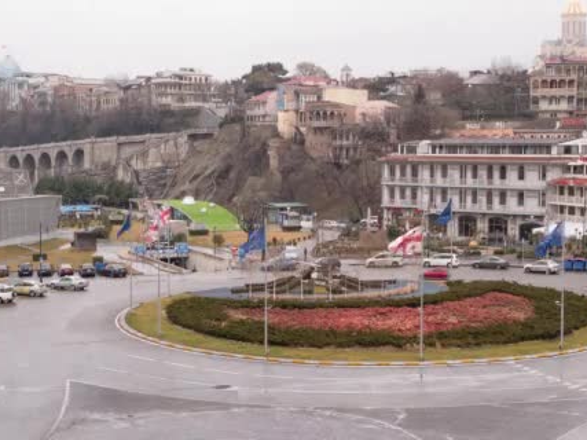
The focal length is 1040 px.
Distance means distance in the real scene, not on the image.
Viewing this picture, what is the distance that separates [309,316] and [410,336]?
5538 mm

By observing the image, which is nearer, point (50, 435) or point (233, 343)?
point (50, 435)

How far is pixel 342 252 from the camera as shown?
78002 mm

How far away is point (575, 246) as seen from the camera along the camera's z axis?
72669 millimetres

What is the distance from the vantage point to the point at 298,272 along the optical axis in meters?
60.4

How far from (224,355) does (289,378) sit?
4.68m

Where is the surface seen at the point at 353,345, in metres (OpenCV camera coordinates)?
(2.41, 5.02, 41.30)

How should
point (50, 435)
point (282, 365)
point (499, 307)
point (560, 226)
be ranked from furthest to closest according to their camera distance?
point (560, 226), point (499, 307), point (282, 365), point (50, 435)

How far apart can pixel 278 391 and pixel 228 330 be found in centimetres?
922

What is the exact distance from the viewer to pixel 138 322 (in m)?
48.0

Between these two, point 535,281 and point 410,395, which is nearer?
point 410,395

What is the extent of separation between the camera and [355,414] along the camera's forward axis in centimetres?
3133

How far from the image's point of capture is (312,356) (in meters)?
39.6

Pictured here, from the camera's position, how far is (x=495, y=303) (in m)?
48.3

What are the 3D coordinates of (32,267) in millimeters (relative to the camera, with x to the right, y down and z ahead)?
(-18376, 3337, 73331)

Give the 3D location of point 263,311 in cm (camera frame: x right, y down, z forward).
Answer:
(-139, 420, 4769)

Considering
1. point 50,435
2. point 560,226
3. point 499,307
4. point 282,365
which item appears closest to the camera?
point 50,435

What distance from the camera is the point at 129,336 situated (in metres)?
45.1

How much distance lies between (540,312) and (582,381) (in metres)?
11.1

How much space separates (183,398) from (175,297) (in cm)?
2201

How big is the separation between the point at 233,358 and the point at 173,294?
18.4 meters

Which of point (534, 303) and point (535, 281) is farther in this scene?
point (535, 281)

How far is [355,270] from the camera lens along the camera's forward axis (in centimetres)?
6731
